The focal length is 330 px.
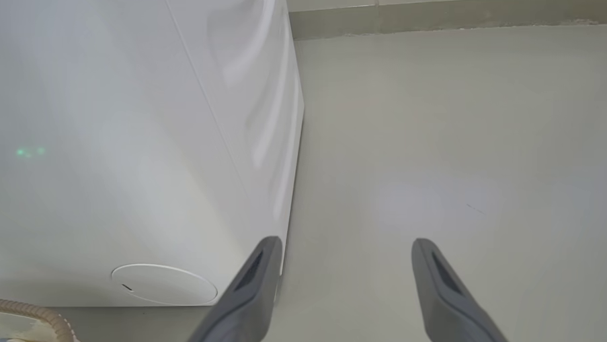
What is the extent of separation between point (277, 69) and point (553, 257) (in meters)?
0.424

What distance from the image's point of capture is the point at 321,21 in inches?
33.31

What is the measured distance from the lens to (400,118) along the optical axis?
608 millimetres

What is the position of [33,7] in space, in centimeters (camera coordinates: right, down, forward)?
(-11.4, -6.9, 14.8)

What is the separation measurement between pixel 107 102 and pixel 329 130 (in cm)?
45.9

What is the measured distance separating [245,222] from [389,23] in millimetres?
730

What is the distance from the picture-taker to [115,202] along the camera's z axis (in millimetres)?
245

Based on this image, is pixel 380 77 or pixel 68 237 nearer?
pixel 68 237

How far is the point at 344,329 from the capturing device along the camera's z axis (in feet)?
1.183

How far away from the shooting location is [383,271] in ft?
1.314

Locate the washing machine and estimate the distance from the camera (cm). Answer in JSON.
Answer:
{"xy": [74, 118], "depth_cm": 19.1}

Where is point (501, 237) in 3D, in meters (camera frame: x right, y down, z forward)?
(0.259, 0.087, 0.404)

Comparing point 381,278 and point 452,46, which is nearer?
point 381,278

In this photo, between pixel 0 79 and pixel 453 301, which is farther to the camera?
pixel 0 79

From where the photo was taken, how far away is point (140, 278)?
336mm

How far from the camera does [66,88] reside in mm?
177

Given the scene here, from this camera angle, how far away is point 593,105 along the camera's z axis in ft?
1.810

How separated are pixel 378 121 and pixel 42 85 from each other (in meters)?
0.514
